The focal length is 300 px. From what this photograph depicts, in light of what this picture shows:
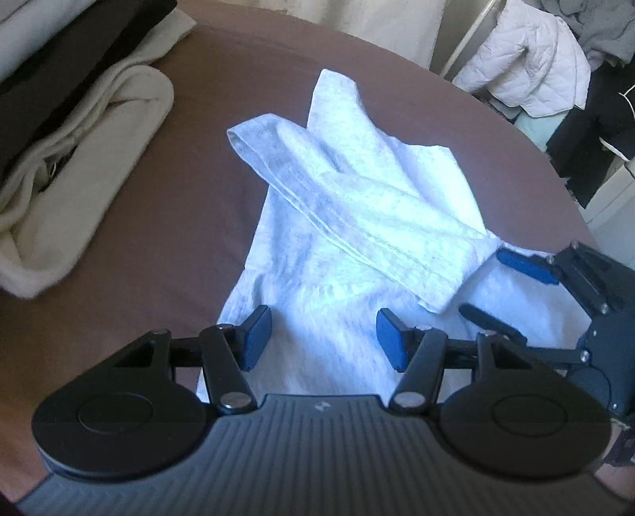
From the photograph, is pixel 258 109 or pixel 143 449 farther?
pixel 258 109

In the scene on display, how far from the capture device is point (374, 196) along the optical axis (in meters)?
0.202

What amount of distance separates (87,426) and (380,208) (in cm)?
19.8

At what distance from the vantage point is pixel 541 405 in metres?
0.051

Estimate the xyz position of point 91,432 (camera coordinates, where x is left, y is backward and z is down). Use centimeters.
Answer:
(4.9, -4.3, 3.7)

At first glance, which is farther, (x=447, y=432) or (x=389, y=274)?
(x=389, y=274)

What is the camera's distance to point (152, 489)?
35mm

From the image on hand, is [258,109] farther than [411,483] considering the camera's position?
Yes

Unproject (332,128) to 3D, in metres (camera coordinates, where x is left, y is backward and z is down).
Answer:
(-0.013, -0.242, -0.116)

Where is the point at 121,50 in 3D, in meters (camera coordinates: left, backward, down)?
(0.180, -0.175, -0.193)

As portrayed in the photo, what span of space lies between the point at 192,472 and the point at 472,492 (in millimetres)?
50

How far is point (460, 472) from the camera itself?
40mm

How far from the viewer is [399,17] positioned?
0.602 metres

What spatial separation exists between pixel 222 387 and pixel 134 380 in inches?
0.96

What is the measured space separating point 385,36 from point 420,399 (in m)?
0.904

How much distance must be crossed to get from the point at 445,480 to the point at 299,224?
0.557 feet

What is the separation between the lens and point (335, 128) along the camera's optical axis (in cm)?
24.1

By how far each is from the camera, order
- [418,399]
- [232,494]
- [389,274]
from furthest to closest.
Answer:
[389,274]
[418,399]
[232,494]

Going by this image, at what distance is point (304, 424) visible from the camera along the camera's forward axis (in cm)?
5.6

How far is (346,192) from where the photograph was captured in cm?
20.3

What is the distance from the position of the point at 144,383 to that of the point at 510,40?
4.226ft

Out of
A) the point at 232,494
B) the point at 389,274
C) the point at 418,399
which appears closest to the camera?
the point at 232,494

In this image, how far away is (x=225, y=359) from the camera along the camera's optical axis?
0.274 ft
